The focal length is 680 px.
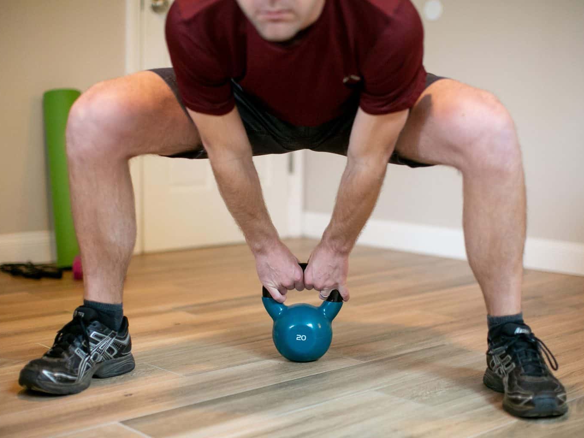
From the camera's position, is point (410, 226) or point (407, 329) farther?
point (410, 226)

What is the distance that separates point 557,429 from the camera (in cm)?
111

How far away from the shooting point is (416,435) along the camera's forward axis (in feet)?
3.53

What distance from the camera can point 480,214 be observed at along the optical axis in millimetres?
1250

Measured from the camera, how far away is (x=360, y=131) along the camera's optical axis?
118cm

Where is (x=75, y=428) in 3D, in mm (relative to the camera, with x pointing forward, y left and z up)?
(1089, 346, -334)

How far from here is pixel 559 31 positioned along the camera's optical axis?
2.66 m

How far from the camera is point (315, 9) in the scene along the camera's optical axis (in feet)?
3.45

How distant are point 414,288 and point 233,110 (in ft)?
4.35

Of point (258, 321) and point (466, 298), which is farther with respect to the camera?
point (466, 298)

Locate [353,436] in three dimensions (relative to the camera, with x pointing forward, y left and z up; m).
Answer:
(1.07, -0.10, -0.34)

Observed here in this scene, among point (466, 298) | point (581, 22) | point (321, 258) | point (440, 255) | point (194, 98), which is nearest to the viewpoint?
point (194, 98)

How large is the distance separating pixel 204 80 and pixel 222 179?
0.73ft

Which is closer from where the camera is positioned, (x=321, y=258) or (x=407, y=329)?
(x=321, y=258)

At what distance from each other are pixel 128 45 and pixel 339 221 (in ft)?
6.38

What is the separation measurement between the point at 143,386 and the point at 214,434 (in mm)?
281

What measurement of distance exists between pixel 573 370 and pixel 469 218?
44cm

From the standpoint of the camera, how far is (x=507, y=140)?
121 cm

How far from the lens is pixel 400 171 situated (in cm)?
325

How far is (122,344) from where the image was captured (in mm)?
1354

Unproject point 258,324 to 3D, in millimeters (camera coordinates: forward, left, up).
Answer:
(1809, 90, -281)

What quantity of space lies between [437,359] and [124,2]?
7.03 feet

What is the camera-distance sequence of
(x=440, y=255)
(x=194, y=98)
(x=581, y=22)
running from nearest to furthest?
(x=194, y=98)
(x=581, y=22)
(x=440, y=255)
